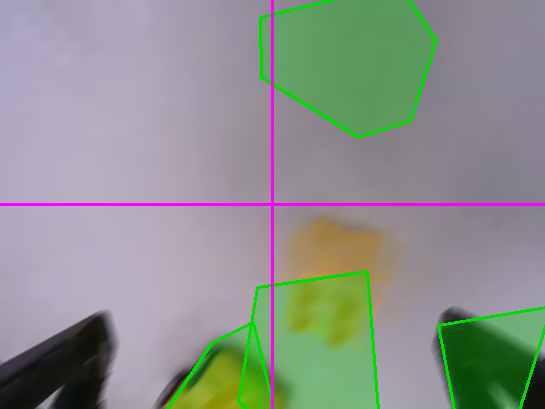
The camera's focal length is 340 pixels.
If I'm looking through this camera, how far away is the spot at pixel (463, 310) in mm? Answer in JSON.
{"estimate_mm": 141}
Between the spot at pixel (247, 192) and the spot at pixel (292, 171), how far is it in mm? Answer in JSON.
{"estimate_mm": 26}
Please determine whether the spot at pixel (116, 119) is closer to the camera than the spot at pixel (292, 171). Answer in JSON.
{"estimate": false}
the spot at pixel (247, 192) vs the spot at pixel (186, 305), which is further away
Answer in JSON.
{"estimate": "spot at pixel (186, 305)"}
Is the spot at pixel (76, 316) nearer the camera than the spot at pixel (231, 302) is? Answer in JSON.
{"estimate": false}
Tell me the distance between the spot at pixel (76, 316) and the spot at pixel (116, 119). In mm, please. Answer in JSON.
{"estimate_mm": 192}
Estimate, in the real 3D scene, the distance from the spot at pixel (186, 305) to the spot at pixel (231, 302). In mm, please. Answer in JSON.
{"estimate_mm": 36}
